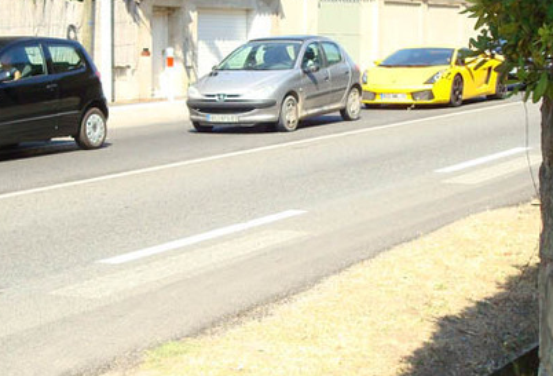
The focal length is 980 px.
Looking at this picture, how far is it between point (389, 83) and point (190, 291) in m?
16.1

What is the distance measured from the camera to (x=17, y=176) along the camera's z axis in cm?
1202

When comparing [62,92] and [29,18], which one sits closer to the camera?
[62,92]

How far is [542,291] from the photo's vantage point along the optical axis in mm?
3789

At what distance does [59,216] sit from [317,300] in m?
3.95

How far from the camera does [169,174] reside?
1213 centimetres

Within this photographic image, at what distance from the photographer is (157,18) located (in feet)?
85.6

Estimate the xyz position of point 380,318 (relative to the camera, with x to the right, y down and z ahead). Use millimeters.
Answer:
(604, 759, 5760)

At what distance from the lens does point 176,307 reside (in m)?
6.35

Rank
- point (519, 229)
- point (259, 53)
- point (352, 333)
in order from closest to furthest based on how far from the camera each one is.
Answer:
1. point (352, 333)
2. point (519, 229)
3. point (259, 53)

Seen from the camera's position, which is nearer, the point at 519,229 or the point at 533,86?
the point at 533,86

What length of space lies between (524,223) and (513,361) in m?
3.50

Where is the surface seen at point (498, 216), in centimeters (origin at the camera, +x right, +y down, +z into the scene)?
(197, 25, 872)

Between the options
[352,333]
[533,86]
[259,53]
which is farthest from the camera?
[259,53]

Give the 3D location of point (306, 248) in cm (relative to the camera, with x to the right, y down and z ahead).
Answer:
(24, 49, 802)

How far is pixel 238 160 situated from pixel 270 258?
5.75m

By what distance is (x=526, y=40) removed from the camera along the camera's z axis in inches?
125

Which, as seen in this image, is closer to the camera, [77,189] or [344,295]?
[344,295]

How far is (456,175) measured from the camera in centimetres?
1200

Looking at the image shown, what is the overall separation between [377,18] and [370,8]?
1.51ft

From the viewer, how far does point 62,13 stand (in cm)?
2275

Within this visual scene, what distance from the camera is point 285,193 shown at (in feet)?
35.1

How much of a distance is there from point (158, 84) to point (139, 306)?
20.0m
